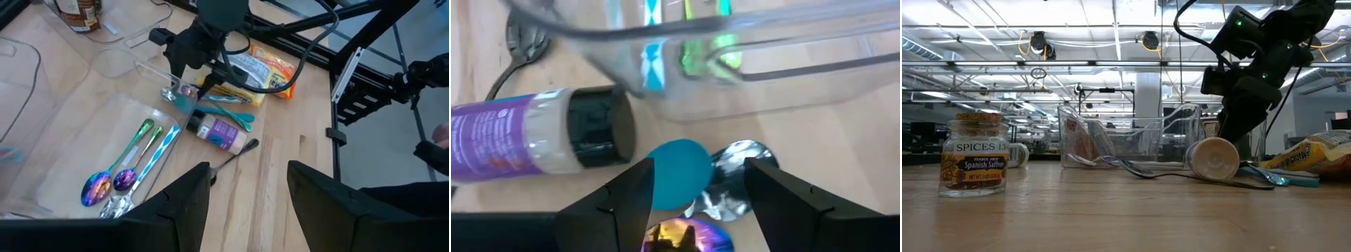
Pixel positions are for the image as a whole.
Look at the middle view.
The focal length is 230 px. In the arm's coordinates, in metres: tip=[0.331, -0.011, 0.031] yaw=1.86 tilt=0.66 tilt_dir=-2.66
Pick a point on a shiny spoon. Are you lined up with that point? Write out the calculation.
Shiny spoon: at (733, 163)
Going straight down, the gripper lands at: (699, 167)
Offset right in the image ≈ 0.018 m
Offset up in the image ≈ 0.003 m
Image right, in the arm's axes = (cos(yaw), sin(yaw)) = (cos(1.86), sin(1.86)) = (-0.285, 0.958)
Image up, in the arm's axes = (-sin(yaw), cos(yaw)) = (-0.958, -0.285)
Move = offset right × image right + offset up × image up = 0.018 × (-0.285, 0.958) + 0.003 × (-0.958, -0.285) = (-0.008, 0.016) m
Target = tip + move = (0.331, -0.011) + (-0.008, 0.016) = (0.323, 0.005) m
Length of the move = √((-0.008)² + 0.016²) = 0.018 m
Lined up (within 0.02 m)? 0.018 < 0.02, so yes
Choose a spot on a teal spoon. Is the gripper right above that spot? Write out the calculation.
Teal spoon: at (677, 183)
Going straight down, the gripper lands at: (699, 167)
Offset right in the image ≈ -0.012 m
Offset up in the image ≈ -0.008 m
Image right, in the arm's axes = (cos(yaw), sin(yaw)) = (cos(1.86), sin(1.86)) = (-0.285, 0.958)
Image up, in the arm's axes = (-sin(yaw), cos(yaw)) = (-0.958, -0.285)
Move = offset right × image right + offset up × image up = -0.012 × (-0.285, 0.958) + (-0.008) × (-0.958, -0.285) = (0.011, -0.009) m
Target = tip + move = (0.331, -0.011) + (0.011, -0.009) = (0.342, -0.020) m
Length of the move = √(0.011² + (-0.009)²) = 0.014 m
Lined up (within 0.02 m)? 0.014 < 0.02, so yes
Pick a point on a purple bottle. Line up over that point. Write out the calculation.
Purple bottle: at (534, 140)
Going straight down, the gripper lands at: (699, 167)
Offset right in the image ≈ -0.076 m
Offset up in the image ≈ 0.010 m
Image right, in the arm's axes = (cos(yaw), sin(yaw)) = (cos(1.86), sin(1.86)) = (-0.285, 0.958)
Image up, in the arm's axes = (-sin(yaw), cos(yaw)) = (-0.958, -0.285)
Move = offset right × image right + offset up × image up = -0.076 × (-0.285, 0.958) + 0.010 × (-0.958, -0.285) = (0.012, -0.076) m
Target = tip + move = (0.331, -0.011) + (0.012, -0.076) = (0.343, -0.087) m
Length of the move = √(0.012² + (-0.076)²) = 0.077 m
Already lined up (within 0.02 m)? 0.077 ≥ 0.02, so no
